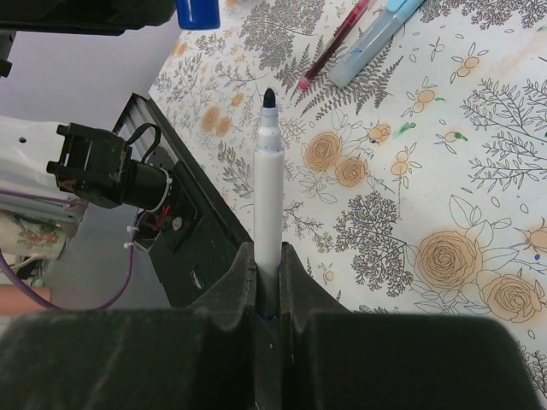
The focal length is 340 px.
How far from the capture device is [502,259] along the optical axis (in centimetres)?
20.0

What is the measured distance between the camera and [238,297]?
0.086 meters

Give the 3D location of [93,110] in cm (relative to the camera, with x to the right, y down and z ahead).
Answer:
(-36.1, -19.7, 66.7)

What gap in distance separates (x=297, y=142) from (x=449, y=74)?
14.5cm

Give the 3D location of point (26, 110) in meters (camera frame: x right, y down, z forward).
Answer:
(-0.455, -0.180, 0.610)

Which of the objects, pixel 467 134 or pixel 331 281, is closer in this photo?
pixel 467 134

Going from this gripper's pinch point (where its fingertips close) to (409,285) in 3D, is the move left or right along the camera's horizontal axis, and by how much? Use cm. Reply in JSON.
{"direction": "right", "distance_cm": 9.6}

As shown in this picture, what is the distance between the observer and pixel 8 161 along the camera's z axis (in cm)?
35.3

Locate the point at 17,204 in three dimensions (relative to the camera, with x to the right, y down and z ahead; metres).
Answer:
(-0.516, -0.008, 0.668)

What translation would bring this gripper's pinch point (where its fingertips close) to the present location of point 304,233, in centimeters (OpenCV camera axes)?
(2.9, 0.3, 15.6)

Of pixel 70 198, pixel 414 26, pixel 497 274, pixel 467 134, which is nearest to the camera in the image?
pixel 497 274

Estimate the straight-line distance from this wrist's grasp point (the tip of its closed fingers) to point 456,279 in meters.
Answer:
0.138

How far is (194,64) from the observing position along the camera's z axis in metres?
0.548

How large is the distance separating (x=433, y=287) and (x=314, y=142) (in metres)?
0.170

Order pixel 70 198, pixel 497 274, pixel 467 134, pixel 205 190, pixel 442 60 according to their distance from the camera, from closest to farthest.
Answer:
pixel 497 274 < pixel 467 134 < pixel 442 60 < pixel 205 190 < pixel 70 198

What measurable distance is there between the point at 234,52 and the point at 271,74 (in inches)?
4.18

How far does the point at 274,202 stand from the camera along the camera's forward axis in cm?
10.3

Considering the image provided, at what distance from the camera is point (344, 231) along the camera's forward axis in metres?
0.278

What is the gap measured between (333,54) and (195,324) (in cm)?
35.6

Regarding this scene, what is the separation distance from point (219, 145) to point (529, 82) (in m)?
0.324

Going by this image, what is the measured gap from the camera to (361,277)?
257 mm

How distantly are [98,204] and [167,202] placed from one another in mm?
87

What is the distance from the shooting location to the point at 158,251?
1.537 ft

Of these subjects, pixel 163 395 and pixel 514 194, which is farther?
pixel 514 194

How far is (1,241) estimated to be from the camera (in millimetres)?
671

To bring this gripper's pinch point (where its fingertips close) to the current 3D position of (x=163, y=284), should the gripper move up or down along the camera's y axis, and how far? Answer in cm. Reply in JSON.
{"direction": "down", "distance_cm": 7.9}

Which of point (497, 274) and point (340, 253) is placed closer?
point (497, 274)
